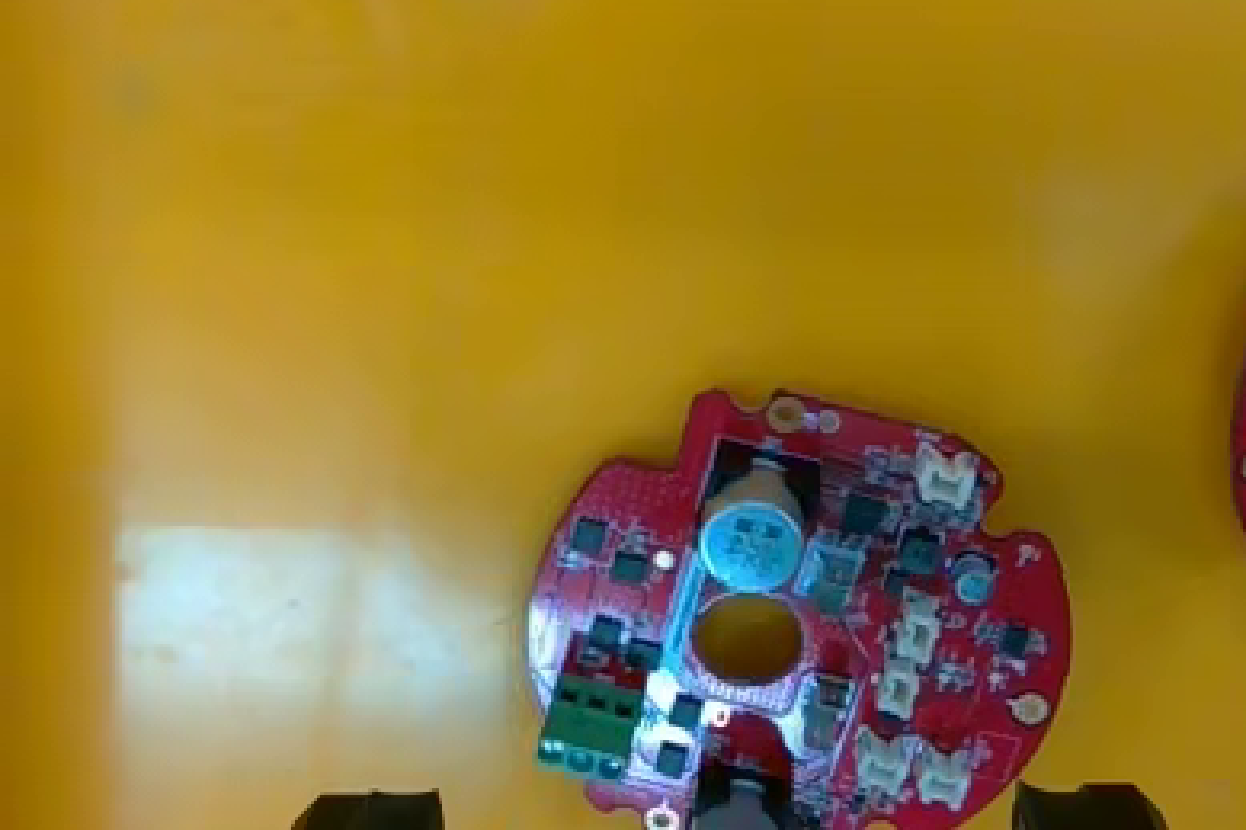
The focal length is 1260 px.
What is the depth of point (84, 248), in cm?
18.7
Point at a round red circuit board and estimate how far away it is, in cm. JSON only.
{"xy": [799, 623], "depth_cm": 21.5}
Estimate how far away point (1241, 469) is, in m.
0.202
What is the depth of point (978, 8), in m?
0.188
